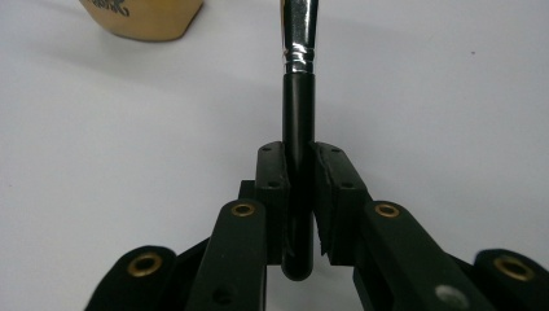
What's the camera's distance to the surface at 539,176? Answer in a sentence. -> The depth of the surface at 539,176 is 0.133 m.
How far does the makeup brush at 298,122 lie from the point of view of this shot? Answer in a sentence. -> The makeup brush at 298,122 sits 0.087 m from the camera.
Depth of the surface at 152,101 from the viewer? Answer in a sentence. -> Looking through the camera, the surface at 152,101 is about 0.176 m away.
i need the depth for the surface at 429,153
Answer in a sentence. -> Seen from the camera, the surface at 429,153 lies at a depth of 0.143 m.
How far is the surface at 279,69 from where the picture was taken? Answer in a sentence. -> The estimated depth of the surface at 279,69 from the camera is 0.179 m.
How far does the surface at 439,154 lie from the point of view of this shot? Answer in a sentence. -> The surface at 439,154 is at a depth of 0.143 m.
